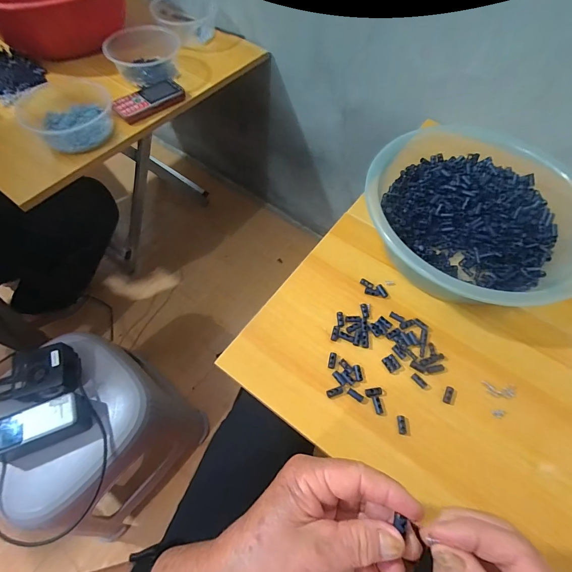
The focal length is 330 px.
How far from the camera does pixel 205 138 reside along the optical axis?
1099mm

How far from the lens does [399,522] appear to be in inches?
8.06

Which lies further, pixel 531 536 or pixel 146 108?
pixel 146 108

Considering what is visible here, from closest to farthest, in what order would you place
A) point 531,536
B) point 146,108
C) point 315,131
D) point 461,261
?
point 531,536
point 461,261
point 146,108
point 315,131

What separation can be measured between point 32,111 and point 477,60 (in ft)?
2.493

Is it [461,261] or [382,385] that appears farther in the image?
[461,261]

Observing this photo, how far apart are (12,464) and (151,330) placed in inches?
18.07

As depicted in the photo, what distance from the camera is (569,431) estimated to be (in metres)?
0.358

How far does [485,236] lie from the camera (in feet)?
1.479

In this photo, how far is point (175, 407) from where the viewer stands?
62.5cm

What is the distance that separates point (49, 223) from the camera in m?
0.561

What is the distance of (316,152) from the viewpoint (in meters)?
0.831

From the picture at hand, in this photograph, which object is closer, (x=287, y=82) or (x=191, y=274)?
(x=287, y=82)

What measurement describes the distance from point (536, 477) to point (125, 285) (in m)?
0.967

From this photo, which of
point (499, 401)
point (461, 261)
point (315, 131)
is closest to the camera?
point (499, 401)

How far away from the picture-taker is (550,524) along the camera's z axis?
0.318 meters

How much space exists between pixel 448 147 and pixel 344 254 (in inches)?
9.32

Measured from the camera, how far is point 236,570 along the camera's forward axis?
191mm

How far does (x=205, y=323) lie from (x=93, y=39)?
0.696m

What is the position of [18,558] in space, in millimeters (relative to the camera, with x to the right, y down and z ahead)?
(-544, 553, 677)

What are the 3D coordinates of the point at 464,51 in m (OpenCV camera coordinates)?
(0.278, -0.365, 0.519)

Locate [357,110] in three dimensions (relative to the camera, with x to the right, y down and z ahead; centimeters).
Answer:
(14.5, -35.7, 67.9)

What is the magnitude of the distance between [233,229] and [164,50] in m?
0.562
